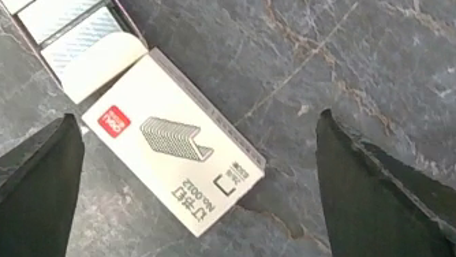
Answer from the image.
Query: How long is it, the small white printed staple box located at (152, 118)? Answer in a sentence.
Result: The maximum extent of the small white printed staple box located at (152, 118) is roughly 0.054 m.
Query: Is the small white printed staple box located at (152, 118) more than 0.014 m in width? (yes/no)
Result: Yes.
